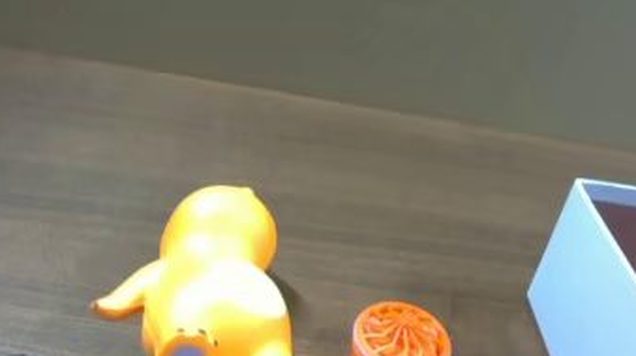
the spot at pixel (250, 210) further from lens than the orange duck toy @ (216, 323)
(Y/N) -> Y
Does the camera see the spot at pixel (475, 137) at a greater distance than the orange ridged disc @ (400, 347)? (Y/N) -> Y
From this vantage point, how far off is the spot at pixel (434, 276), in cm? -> 40.1 centimeters.
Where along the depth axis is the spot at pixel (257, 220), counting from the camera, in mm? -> 326 millimeters or so.
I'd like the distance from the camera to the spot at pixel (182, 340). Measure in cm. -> The depth is 23.1 centimeters.
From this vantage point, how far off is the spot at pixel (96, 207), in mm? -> 412 millimeters from the camera.
